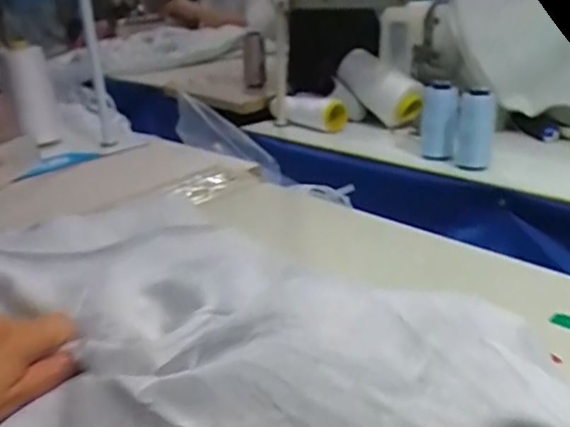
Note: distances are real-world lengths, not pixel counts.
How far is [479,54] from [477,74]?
0.03m

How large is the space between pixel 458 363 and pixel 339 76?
2.851 feet

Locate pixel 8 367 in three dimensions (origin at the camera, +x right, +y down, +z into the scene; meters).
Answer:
(-0.174, 0.097, 0.355)

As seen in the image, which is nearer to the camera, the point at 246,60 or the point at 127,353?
the point at 127,353

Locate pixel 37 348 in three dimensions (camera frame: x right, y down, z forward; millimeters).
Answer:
(-166, 91, 380)

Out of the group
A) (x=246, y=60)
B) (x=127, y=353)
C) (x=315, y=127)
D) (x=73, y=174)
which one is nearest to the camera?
(x=127, y=353)

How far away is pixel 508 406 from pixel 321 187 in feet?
2.10

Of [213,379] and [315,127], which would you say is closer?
[213,379]

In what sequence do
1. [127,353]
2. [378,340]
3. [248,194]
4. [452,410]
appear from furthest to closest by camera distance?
[248,194] > [127,353] > [378,340] > [452,410]

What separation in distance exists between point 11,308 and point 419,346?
0.29 m

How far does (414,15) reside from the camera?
104.5 cm

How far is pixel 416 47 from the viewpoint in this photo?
3.407 feet

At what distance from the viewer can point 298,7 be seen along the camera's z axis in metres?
1.02

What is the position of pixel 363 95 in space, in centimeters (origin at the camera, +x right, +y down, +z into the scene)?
(14.7, -21.9, 105.3)

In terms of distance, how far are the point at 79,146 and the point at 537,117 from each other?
773 mm

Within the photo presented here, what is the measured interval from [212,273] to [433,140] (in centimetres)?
48.3

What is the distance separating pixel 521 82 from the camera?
0.93m

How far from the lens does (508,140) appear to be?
0.99 metres

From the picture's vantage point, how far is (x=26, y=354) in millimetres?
372

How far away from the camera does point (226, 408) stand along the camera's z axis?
0.28 meters

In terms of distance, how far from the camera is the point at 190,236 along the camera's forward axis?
1.725ft

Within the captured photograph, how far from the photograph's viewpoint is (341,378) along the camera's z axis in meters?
0.28

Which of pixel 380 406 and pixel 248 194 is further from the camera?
pixel 248 194
